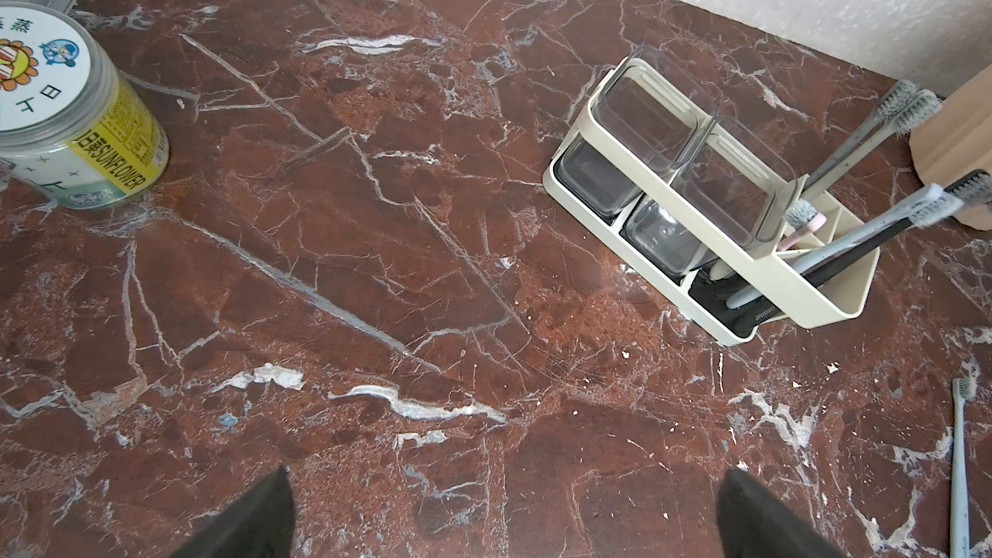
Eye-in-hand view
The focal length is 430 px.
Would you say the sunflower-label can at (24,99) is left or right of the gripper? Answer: I'm going with left.
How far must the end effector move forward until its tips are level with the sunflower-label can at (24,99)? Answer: Around 6.7 inches to go.
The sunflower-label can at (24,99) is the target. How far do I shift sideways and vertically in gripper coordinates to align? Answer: Move the gripper 9.9 inches to the left and 2.2 inches up.
